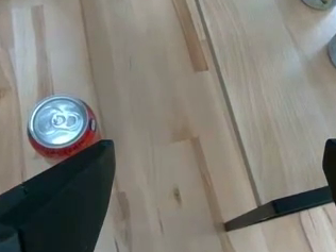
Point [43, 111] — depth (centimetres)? It's about 33.4 cm away.
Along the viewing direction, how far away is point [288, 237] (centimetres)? It's roughly 43.4 cm from the lens.
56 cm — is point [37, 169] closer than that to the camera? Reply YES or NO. YES
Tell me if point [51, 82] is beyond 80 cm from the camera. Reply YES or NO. NO
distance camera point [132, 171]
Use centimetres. Close to 44.7 cm.
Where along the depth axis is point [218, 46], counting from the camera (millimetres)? Close to 352 mm.
